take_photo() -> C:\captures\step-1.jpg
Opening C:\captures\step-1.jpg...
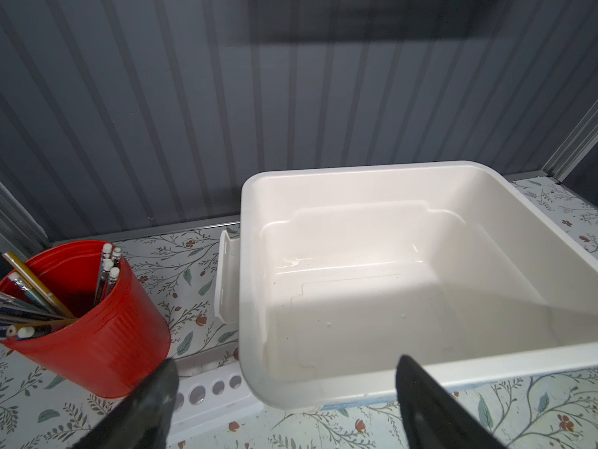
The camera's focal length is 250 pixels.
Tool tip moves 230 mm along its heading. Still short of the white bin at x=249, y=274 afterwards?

no

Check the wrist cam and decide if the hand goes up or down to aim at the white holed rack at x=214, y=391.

down

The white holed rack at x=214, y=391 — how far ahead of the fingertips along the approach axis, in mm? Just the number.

109

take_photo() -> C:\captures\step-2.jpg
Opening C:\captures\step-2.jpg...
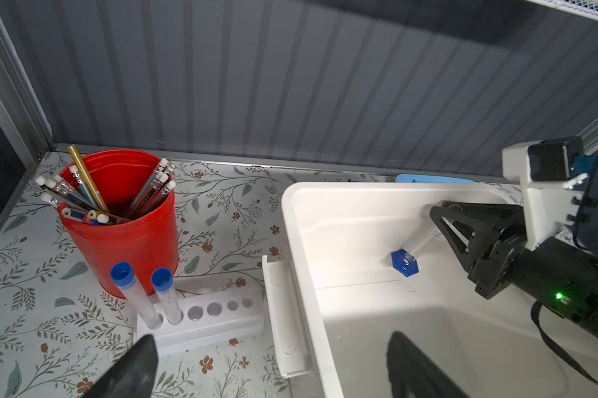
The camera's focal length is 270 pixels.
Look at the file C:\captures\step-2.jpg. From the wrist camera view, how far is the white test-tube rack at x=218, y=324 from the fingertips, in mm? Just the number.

246

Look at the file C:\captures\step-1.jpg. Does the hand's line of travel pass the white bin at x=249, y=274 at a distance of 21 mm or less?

no

